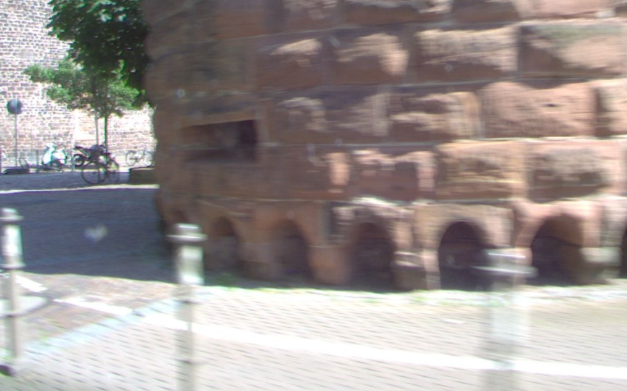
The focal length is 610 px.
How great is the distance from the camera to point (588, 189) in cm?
437

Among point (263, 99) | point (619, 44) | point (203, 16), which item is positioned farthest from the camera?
point (203, 16)

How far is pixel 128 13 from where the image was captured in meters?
15.9

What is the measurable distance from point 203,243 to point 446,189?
7.90 feet

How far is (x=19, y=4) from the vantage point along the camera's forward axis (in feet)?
116

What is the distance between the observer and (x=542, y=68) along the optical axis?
4247 mm

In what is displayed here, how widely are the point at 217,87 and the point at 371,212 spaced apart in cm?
180

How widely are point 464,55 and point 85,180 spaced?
18273 millimetres

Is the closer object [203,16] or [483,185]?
[483,185]

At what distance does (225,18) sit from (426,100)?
1.90 meters

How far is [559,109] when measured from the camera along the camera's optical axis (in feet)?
14.1

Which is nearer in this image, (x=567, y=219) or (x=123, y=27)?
(x=567, y=219)

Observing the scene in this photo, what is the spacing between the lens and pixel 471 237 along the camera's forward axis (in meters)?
4.87

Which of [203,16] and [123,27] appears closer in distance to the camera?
[203,16]

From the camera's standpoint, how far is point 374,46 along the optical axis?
176 inches

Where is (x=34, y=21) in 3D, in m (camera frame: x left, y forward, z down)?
(15.43, 35.94, -9.44)

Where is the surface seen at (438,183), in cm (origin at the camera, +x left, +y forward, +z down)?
(-94, 451, -9)

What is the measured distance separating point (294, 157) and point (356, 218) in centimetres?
71

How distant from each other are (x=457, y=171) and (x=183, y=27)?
292cm

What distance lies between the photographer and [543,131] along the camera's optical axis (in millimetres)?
4341

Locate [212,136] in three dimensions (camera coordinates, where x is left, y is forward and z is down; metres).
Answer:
(0.94, 5.94, -0.55)

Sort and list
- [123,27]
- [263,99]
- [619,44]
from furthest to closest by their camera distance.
1. [123,27]
2. [263,99]
3. [619,44]

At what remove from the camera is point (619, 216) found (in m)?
4.39
